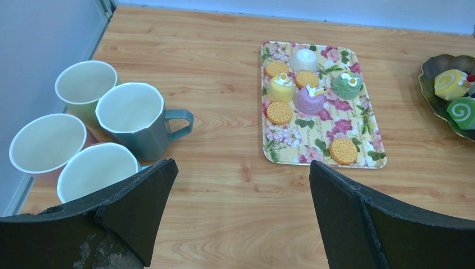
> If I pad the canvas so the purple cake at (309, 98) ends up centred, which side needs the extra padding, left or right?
Right
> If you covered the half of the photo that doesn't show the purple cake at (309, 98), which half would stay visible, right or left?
Right
